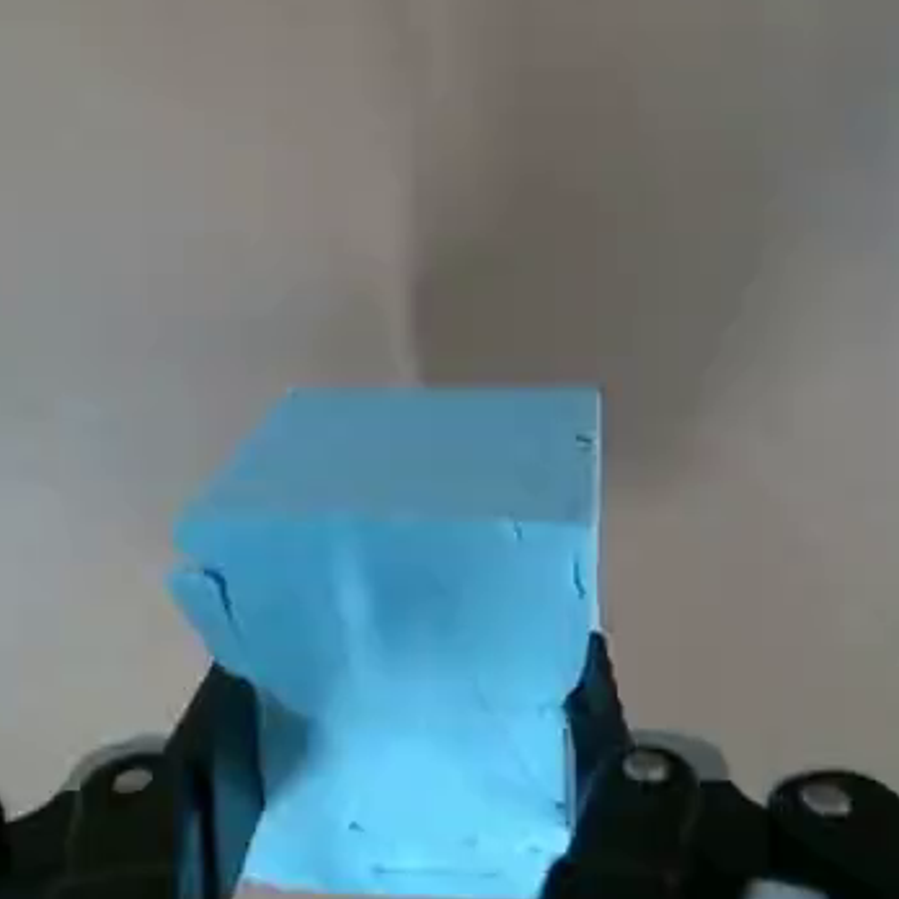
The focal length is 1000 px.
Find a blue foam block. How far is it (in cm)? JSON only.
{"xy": [388, 561], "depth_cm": 12.5}
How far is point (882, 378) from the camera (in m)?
0.24
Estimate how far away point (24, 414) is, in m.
0.24
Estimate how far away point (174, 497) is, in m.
0.24
